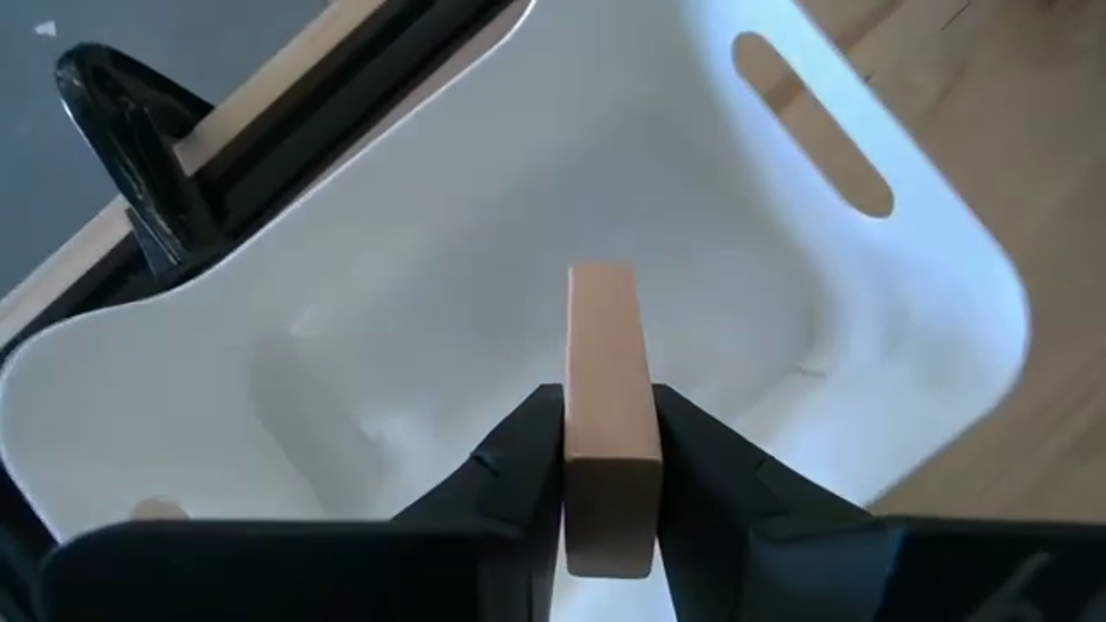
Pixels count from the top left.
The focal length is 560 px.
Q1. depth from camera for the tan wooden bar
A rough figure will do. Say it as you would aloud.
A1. Ten centimetres.

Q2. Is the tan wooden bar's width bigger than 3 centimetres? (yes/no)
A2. No.

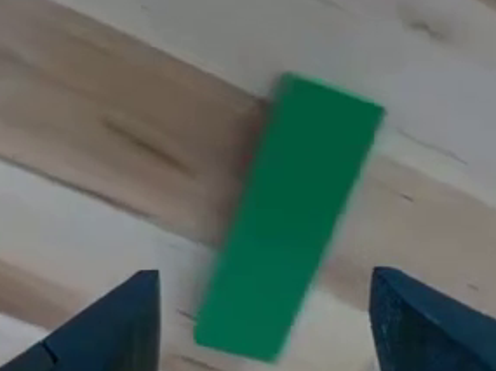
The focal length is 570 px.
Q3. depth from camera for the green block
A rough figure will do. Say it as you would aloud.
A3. Fifteen centimetres.

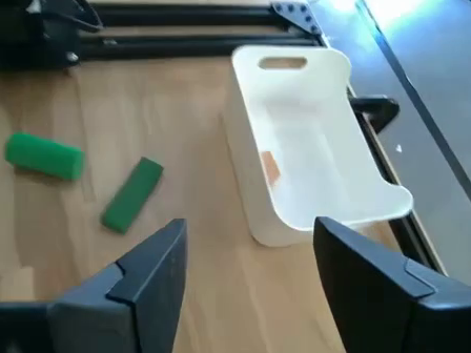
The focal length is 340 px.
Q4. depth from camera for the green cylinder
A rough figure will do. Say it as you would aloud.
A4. Thirty-one centimetres.

